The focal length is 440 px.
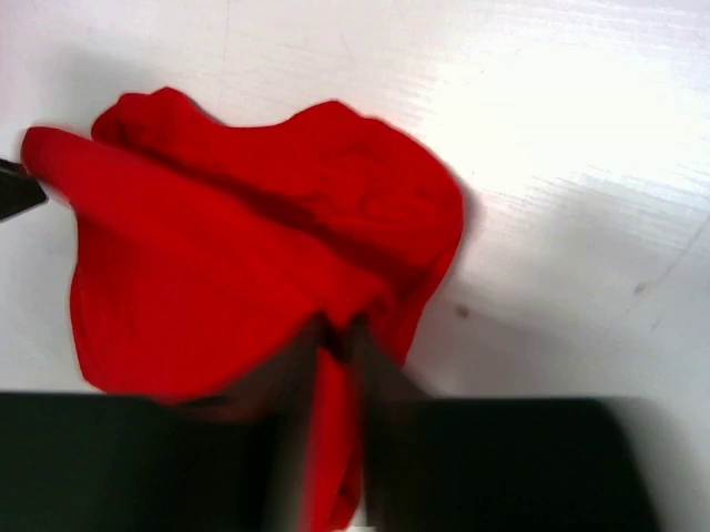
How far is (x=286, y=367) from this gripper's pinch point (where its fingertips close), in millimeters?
56

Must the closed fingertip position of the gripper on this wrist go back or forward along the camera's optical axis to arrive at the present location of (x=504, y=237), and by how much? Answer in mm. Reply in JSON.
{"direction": "forward", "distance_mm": 45}

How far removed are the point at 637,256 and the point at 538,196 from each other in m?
0.045

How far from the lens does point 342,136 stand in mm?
219

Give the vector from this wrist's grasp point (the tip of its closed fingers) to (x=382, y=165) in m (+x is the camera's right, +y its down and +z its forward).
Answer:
(0.019, -0.069, 0.062)

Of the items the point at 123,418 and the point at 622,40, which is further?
the point at 622,40

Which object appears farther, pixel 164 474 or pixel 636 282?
pixel 636 282

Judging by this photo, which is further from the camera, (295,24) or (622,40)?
(295,24)

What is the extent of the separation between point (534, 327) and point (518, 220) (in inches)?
1.91

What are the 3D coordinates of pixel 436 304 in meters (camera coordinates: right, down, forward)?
(0.040, 0.015, 0.213)

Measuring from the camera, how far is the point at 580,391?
0.189m

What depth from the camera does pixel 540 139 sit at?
18.2 cm

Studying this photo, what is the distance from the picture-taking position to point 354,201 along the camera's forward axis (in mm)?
216

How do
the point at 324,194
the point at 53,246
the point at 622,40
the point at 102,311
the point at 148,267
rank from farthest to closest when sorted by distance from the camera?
the point at 53,246 > the point at 102,311 > the point at 148,267 > the point at 324,194 > the point at 622,40

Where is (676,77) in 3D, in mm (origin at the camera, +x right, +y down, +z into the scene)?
(118, -72, 158)

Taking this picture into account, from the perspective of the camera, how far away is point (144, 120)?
274 millimetres

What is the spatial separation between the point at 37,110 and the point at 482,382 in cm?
38.5

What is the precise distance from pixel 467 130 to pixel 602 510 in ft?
0.614

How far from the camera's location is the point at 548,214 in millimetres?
185

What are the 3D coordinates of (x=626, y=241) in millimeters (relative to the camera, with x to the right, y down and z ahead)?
(109, -13, 173)

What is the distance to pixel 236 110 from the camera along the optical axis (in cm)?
25.1

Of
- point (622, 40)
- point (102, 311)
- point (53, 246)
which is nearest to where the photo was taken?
point (622, 40)

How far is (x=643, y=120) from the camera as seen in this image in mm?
165

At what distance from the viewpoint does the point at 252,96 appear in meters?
0.245

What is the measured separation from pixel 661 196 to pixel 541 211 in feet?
0.141

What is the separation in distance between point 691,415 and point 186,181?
25.1 centimetres

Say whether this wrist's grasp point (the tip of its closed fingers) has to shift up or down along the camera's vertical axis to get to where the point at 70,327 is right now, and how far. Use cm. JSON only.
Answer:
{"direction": "down", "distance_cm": 3.0}
